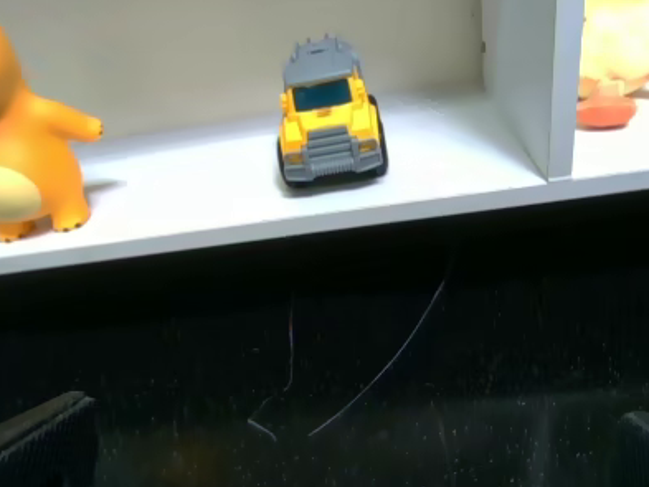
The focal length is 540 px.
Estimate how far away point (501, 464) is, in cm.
25.3
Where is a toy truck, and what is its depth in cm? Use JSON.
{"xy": [332, 139], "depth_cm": 29.1}
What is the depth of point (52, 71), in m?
0.450
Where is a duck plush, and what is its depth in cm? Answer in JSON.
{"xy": [626, 23], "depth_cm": 32.2}
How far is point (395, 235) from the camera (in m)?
0.439
